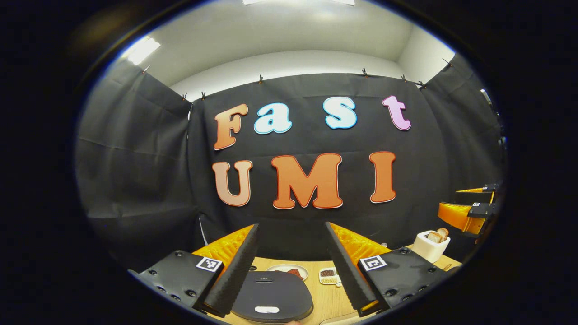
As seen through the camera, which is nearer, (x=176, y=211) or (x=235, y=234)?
(x=235, y=234)

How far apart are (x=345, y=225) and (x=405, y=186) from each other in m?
0.398

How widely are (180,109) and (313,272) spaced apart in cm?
156.5

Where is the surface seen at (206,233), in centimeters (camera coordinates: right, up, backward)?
(-65.8, -61.8, -88.4)

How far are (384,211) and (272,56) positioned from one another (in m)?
1.843

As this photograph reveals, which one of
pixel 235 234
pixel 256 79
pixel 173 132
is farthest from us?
pixel 256 79

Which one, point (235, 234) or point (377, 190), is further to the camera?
point (377, 190)

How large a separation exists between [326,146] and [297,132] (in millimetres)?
185

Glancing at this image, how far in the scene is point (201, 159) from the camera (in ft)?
3.089

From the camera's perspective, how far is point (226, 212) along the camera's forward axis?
82.7 cm

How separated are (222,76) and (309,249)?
1829 millimetres

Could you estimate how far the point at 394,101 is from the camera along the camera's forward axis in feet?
2.159

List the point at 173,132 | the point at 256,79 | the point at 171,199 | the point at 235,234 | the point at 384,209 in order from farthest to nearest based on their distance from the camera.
the point at 256,79 → the point at 173,132 → the point at 171,199 → the point at 384,209 → the point at 235,234

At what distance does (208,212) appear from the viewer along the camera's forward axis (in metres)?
0.911

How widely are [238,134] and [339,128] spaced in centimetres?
60.8

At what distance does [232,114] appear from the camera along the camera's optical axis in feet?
2.977

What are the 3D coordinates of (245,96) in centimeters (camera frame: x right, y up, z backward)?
(-31.9, 57.3, -91.9)

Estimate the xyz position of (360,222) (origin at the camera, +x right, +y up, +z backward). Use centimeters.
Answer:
(36.3, -33.4, -61.6)

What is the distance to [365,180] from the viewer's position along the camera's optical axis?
0.645m

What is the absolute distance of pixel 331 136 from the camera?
0.719 metres

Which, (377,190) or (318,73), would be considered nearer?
(377,190)

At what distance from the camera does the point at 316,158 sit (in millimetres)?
715

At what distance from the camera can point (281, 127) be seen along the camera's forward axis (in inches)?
31.20
